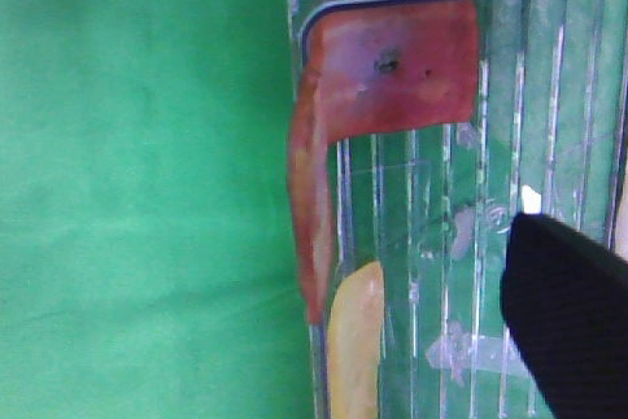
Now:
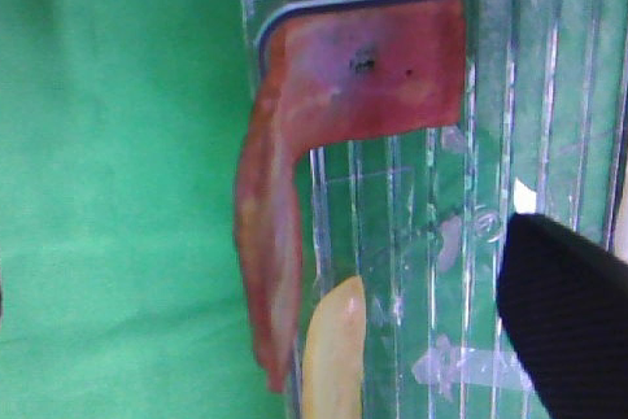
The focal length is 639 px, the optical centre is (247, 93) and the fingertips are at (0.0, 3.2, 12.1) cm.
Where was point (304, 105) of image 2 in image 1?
[334, 99]
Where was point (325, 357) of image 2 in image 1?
[346, 336]
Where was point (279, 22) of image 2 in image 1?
[319, 18]
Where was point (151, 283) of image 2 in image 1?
[187, 262]
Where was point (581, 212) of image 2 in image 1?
[585, 208]
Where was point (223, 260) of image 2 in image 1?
[255, 243]
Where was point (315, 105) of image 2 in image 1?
[344, 100]
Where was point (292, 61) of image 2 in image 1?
[324, 59]
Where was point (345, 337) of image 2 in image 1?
[365, 319]
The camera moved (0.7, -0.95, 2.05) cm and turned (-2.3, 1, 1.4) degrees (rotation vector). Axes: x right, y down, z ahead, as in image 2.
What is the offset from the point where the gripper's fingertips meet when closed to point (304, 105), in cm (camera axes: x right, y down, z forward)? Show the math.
In image 1: (334, 99)
Lens distortion: small
With the camera's turn undone = (334, 99) rotated by (2.3, -1, -1.4) degrees = (323, 71)
Parallax in y = 71 - 105 = -34 px
Pixels from centre = 71 - 93 = -22 px
Depth = (focal length × move down - pixels from centre × move ahead) / parallax = (639 × (-0.95) - (-22) × 2.05) / (-34) = (-607.05 - (-45.1)) / (-34) = -561.95 / (-34) = 16.5 cm
Right of the camera = (x - centre x) × depth / focal length = (304 - 247) × 16.5 / 639 = 1.5 cm
Down from the camera = (y - centre y) × depth / focal length = (105 - 93) × 16.5 / 639 = 0.3 cm
From the fingertips = (right, down, depth) - fingertips = (1.5, 0.3, 16.5) - (0.0, 3.2, 12.1) = (1.5, -2.9, 4.4) cm
Between the fingers? no
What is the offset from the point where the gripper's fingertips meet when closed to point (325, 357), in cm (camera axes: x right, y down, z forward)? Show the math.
In image 1: (346, 336)
Lens distortion: small
With the camera's turn undone = (346, 336) rotated by (2.3, -1, -1.4) degrees = (339, 304)
Parallax in y = 304 - 357 = -53 px
Pixels from centre = 304 - 93 = 211 px
Depth = (focal length × move down - pixels from centre × move ahead) / parallax = (639 × (-0.95) - 211 × 2.05) / (-53) = (-607.05 - 432.55) / (-53) = -1039.6 / (-53) = 19.6 cm
Right of the camera = (x - centre x) × depth / focal length = (325 - 247) × 19.6 / 639 = 2.4 cm
Down from the camera = (y - centre y) × depth / focal length = (357 - 93) × 19.6 / 639 = 8.1 cm
From the fingertips = (right, down, depth) - fingertips = (2.4, 8.1, 19.6) - (0.0, 3.2, 12.1) = (2.4, 4.9, 7.5) cm
Between the fingers? no
